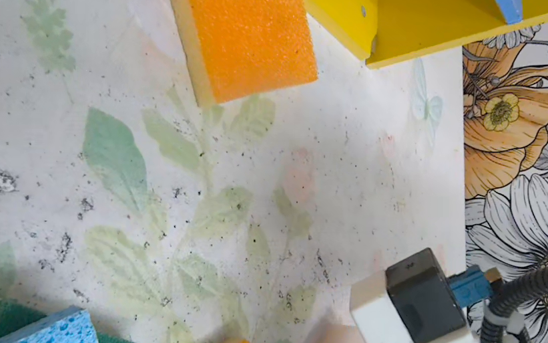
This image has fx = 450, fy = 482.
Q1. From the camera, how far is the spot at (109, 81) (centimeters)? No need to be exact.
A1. approx. 24 cm

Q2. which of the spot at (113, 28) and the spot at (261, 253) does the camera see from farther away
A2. the spot at (261, 253)

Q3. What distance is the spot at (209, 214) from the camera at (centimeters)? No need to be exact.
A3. approx. 28 cm

